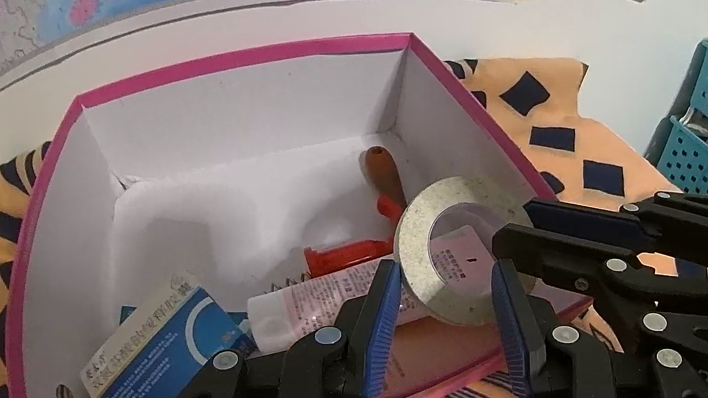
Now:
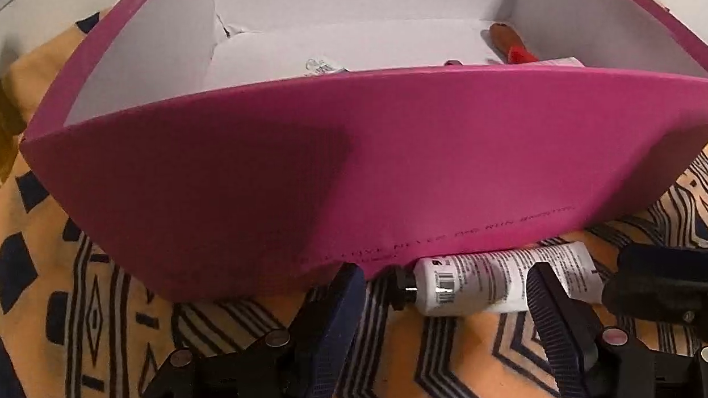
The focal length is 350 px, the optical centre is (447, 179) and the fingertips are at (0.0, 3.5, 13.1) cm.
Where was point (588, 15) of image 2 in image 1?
[457, 142]
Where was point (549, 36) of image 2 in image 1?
[426, 157]
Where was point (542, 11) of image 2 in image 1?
[419, 127]
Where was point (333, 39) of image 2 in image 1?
[217, 184]
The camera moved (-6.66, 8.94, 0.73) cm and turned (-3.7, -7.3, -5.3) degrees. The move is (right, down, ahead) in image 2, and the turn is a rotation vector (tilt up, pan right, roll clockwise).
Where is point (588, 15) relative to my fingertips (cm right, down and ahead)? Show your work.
In image 1: (457, 142)
Lens distortion: too large to triangulate
Depth by eye ~ 23.1 cm
Right of the camera ~ 10.8 cm
Down from the camera ~ -12.6 cm
From the fingertips = (right, down, depth) - fingertips = (10.8, -12.6, 23.1) - (0.0, 3.5, 13.1) = (10.8, -16.1, 10.0) cm
Between the fingers? no
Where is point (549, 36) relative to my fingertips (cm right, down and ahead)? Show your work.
In image 1: (426, 157)
Lens distortion: too large to triangulate
Depth by eye ~ 28.0 cm
Right of the camera ~ 9.0 cm
Down from the camera ~ -12.6 cm
From the fingertips = (right, down, depth) - fingertips = (9.0, -12.6, 28.0) - (0.0, 3.5, 13.1) = (9.0, -16.1, 14.9) cm
Between the fingers? no
